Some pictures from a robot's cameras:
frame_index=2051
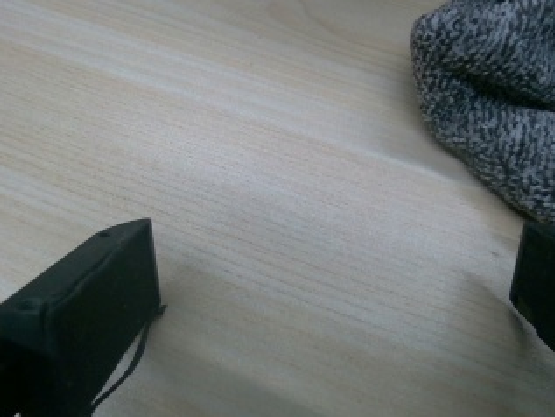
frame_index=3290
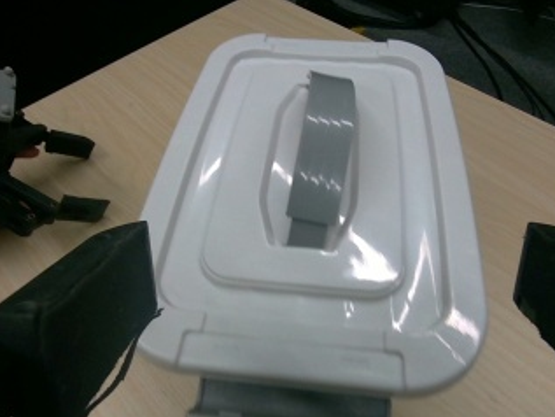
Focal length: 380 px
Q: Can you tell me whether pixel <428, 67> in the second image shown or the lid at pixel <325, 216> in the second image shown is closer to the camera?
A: The nearer one is the lid at pixel <325, 216> in the second image shown.
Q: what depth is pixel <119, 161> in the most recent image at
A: 15.8 inches or so.
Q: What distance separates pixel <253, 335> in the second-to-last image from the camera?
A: It's 3.7 inches away.
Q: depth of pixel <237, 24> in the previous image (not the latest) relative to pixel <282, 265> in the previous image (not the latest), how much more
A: I'd say 1.8 inches.
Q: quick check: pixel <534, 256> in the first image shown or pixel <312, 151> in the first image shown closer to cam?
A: Pixel <534, 256> in the first image shown is closer.
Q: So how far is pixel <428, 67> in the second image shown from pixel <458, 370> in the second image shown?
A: Just about 7.8 inches.
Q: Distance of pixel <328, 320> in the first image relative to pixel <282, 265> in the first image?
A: That's roughly 0.7 inches.
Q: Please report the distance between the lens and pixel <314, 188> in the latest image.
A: The depth is 7.1 inches.
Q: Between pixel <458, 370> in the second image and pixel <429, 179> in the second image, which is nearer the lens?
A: The nearer one is pixel <458, 370> in the second image.
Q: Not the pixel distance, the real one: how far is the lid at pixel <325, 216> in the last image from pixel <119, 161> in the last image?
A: About 11.6 inches.
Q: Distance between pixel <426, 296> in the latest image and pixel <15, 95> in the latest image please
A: ~12.5 inches
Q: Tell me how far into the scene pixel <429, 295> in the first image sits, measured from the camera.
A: Pixel <429, 295> in the first image sits about 3.8 inches away.
